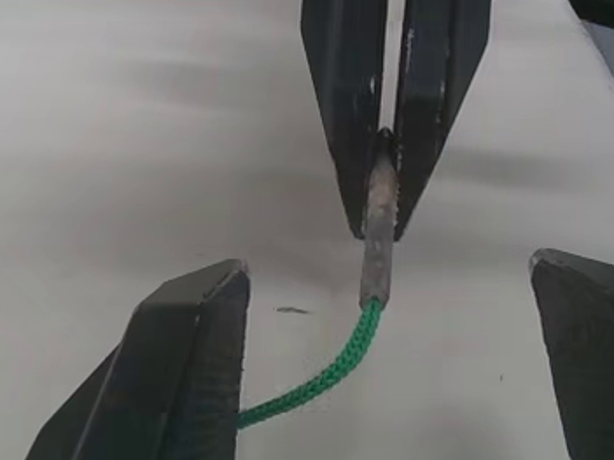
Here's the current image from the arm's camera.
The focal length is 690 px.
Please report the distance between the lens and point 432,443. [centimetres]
11.9
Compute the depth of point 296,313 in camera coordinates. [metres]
0.135
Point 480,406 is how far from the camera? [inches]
4.9
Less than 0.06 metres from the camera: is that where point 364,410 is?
No.
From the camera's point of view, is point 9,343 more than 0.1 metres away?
Yes.
